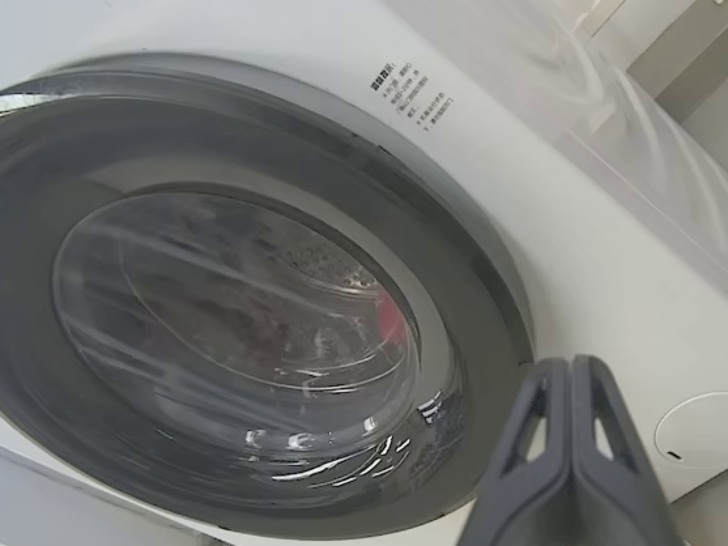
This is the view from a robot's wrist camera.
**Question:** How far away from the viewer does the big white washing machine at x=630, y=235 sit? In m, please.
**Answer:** 0.418 m

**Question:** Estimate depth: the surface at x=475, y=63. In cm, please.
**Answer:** 40.4 cm

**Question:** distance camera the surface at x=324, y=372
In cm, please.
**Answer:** 61.9 cm

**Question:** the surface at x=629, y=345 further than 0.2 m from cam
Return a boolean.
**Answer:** true

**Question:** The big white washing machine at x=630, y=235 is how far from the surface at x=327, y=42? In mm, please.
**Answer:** 229 mm

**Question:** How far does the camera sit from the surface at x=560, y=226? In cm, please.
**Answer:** 42.8 cm

